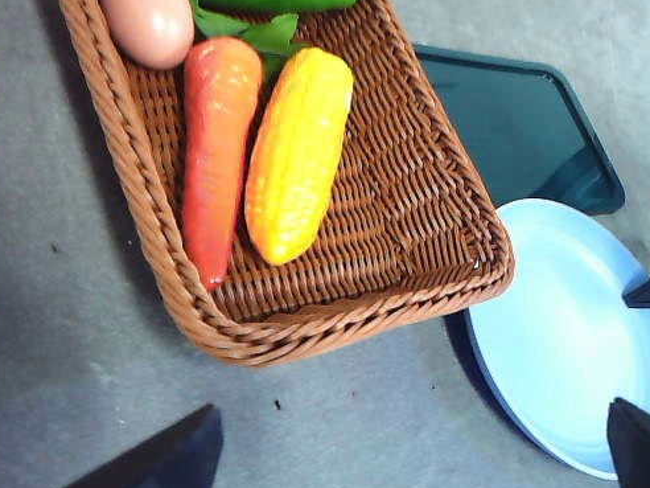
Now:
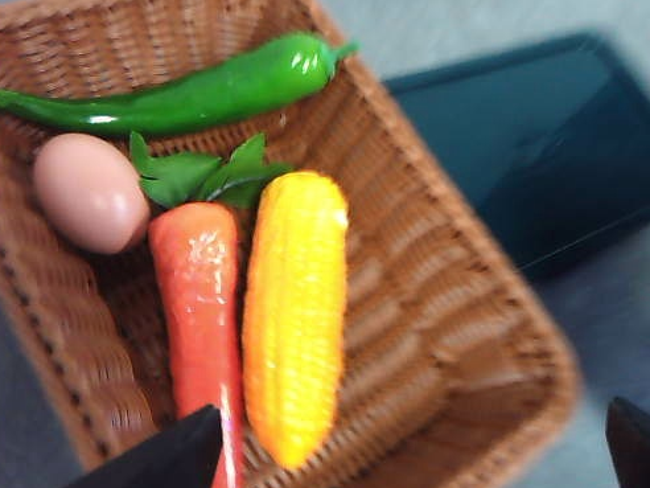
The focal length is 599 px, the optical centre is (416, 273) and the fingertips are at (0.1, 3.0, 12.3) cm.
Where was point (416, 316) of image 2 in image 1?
[389, 207]
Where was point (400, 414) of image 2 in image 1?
[362, 275]
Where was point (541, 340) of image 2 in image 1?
[494, 228]
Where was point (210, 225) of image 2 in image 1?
[243, 59]
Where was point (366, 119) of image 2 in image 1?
[382, 37]
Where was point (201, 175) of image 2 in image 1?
[240, 30]
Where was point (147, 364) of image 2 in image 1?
[159, 160]
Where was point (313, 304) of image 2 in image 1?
[320, 141]
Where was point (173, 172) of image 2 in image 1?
[218, 21]
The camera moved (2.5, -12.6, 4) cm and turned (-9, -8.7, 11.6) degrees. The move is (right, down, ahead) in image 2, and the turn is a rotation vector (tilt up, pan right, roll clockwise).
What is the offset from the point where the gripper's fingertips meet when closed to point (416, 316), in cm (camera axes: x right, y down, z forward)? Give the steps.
Match in image 1: (389, 207)
Lens distortion: small
Corrected for the turn = (389, 207) rotated by (9, 8.7, -11.6) degrees = (457, 107)
Parallax in y = 107 - 316 = -209 px
Pixels from centre = 107 - 273 = -166 px
Depth = (focal length × move down - pixels from centre × move ahead) / parallax = (599 × (-12.6) - (-166) × 4) / (-209) = (-7547.4 - (-664)) / (-209) = -6883.4 / (-209) = 32.9 cm
Right of the camera = (x - centre x) × depth / focal length = (416 - 416) × 32.9 / 599 = 0.0 cm
Down from the camera = (y - centre y) × depth / focal length = (316 - 273) × 32.9 / 599 = 2.4 cm
From the fingertips = (right, down, depth) - fingertips = (0.0, 2.4, 32.9) - (0.1, 3.0, 12.3) = (-0.1, -0.6, 20.6) cm
Between the fingers? no
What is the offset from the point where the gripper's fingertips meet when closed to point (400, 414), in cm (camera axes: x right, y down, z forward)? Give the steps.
Match in image 1: (362, 275)
Lens distortion: small
Corrected for the turn = (362, 275) rotated by (9, 8.7, -11.6) degrees = (445, 182)
Parallax in y = 182 - 414 = -232 px
Pixels from centre = 182 - 273 = -91 px
Depth = (focal length × move down - pixels from centre × move ahead) / parallax = (599 × (-12.6) - (-91) × 4) / (-232) = (-7547.4 - (-364)) / (-232) = -7183.4 / (-232) = 31.0 cm
Right of the camera = (x - centre x) × depth / focal length = (400 - 416) × 31.0 / 599 = -0.8 cm
Down from the camera = (y - centre y) × depth / focal length = (414 - 273) × 31.0 / 599 = 7.3 cm
From the fingertips = (right, down, depth) - fingertips = (-0.8, 7.3, 31.0) - (0.1, 3.0, 12.3) = (-0.9, 4.3, 18.7) cm
Between the fingers? no
